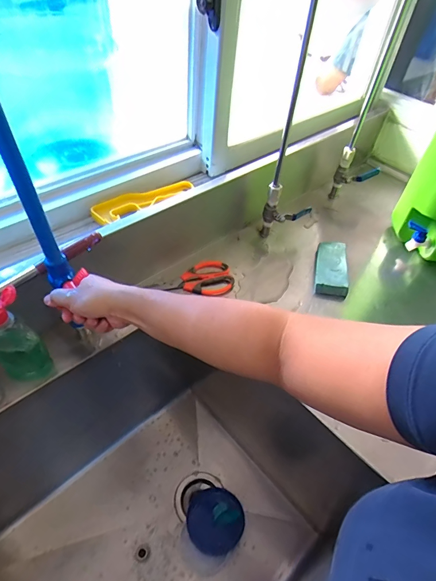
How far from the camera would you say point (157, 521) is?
77.7cm

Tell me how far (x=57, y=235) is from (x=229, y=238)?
0.36 meters

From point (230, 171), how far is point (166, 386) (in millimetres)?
779

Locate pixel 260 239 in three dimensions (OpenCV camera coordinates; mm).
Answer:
(100, -119, 844)

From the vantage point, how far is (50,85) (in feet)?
2.16

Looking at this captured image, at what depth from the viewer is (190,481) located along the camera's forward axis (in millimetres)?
840

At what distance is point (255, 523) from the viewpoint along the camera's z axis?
0.80 m

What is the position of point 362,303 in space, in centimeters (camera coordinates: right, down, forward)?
(29.4, 2.7, 73.4)

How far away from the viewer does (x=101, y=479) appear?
0.82m

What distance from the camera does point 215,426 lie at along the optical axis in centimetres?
92.0

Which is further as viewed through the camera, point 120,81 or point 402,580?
point 120,81

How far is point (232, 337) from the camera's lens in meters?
0.39

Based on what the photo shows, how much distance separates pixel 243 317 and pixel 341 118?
91.6 cm

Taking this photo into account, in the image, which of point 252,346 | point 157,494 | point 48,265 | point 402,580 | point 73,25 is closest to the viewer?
point 402,580

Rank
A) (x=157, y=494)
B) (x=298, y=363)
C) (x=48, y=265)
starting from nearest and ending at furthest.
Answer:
(x=298, y=363), (x=48, y=265), (x=157, y=494)

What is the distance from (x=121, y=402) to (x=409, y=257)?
1033 mm

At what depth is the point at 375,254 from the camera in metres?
0.84

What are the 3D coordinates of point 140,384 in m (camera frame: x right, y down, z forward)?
(-0.271, 0.329, 1.254)

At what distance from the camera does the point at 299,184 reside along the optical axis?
94.8cm

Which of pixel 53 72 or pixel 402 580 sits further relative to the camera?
pixel 53 72

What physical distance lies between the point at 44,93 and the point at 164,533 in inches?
35.78

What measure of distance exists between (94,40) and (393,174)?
887 mm

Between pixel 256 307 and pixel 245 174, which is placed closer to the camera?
pixel 256 307
